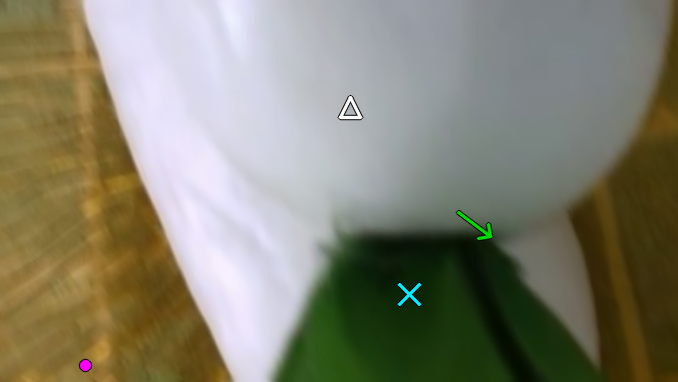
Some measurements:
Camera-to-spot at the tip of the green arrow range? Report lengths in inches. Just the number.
4.4
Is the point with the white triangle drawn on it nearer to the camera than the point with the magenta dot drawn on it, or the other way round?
point with the white triangle drawn on it
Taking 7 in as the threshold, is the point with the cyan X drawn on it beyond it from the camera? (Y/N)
N
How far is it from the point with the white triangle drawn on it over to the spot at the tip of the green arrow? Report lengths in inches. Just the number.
0.9
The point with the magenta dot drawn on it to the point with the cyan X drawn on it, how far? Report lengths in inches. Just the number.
4.6
